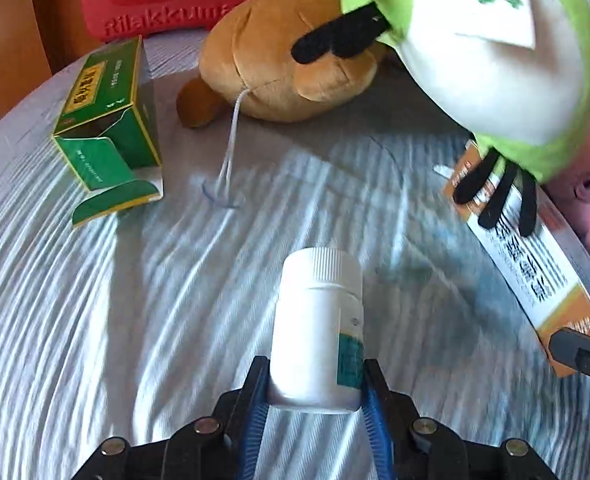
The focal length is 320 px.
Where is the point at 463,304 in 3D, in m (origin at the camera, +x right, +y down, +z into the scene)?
(0.086, 0.030, 0.141)

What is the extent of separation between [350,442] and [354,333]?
0.049 m

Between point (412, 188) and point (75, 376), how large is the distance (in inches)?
8.33

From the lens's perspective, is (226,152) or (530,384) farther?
(226,152)

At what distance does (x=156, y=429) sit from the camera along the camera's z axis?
100 mm

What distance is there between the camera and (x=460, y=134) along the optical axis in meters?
0.233

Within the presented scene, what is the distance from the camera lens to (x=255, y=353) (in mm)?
123

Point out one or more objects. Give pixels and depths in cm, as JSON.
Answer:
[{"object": "striped bench", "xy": [58, 350], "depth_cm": 11.4}]

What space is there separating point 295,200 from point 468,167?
0.341ft

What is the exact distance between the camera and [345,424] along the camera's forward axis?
0.352ft

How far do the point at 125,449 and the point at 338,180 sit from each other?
6.58 inches

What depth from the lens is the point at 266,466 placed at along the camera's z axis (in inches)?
3.78

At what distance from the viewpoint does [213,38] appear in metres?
0.164

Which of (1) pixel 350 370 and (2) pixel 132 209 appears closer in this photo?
(1) pixel 350 370

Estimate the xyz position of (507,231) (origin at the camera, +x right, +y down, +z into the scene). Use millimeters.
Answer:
(116, -9, 144)

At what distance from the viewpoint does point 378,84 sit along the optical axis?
267mm

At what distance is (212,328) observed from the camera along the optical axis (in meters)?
0.128

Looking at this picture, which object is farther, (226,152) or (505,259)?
(226,152)
